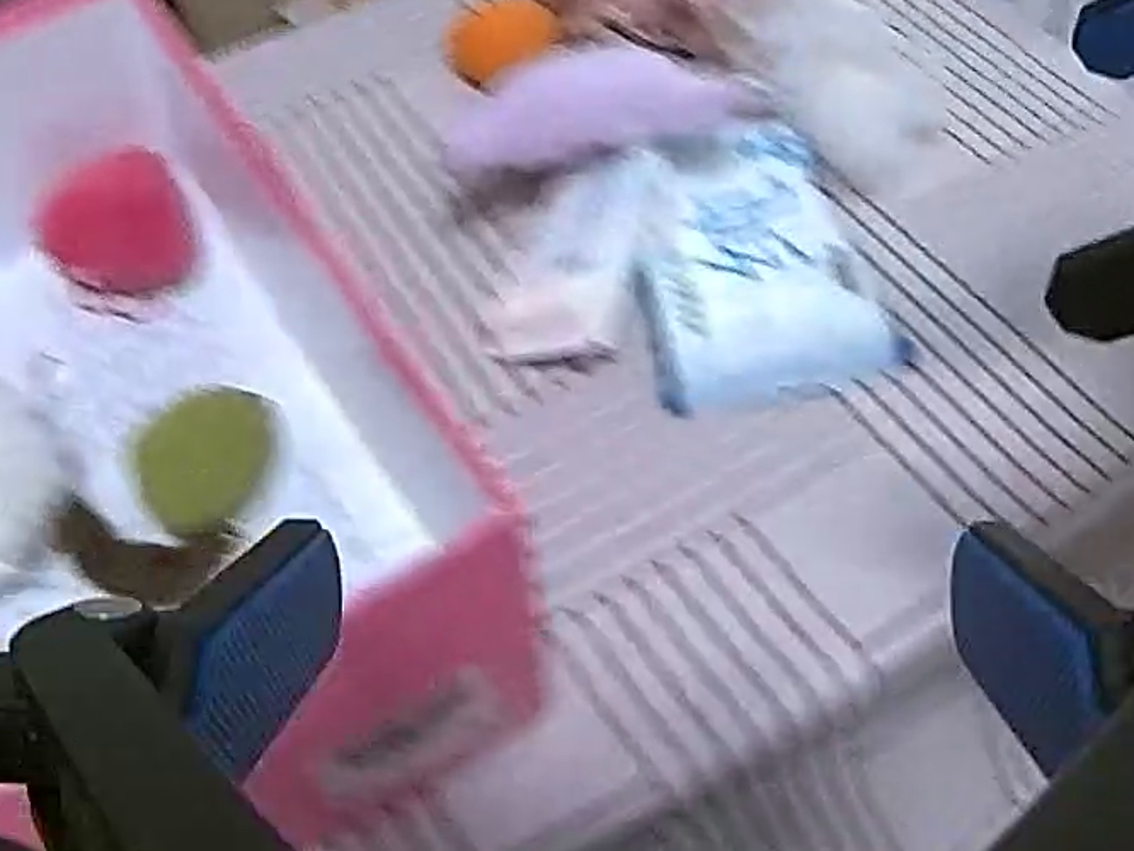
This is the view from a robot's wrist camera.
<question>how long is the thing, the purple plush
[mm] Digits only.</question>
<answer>94</answer>
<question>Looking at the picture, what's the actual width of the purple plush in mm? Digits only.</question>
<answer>38</answer>
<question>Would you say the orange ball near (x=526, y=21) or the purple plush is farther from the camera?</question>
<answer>orange ball</answer>
